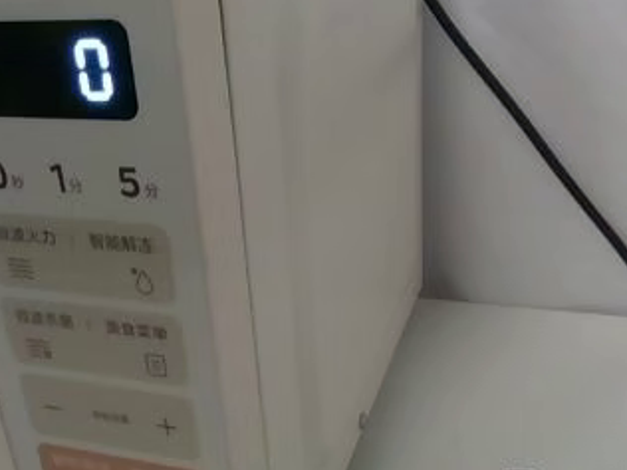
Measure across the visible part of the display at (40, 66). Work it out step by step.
Actual size ≈ 2.3 cm
Edge pixels: (40, 22), (40, 117)
Size in the image = 117 - 22 = 95 px
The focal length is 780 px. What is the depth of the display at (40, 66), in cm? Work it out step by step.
Depth = focal length * actual size / size in the image = 780 * 2.3 / 95 = 18.9 cm
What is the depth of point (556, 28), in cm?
43.0
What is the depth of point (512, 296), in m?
0.518
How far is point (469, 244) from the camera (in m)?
0.512
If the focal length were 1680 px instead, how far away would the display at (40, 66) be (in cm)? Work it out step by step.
Depth = focal length * actual size / size in the image = 1680 * 2.3 / 95 = 40.7 cm
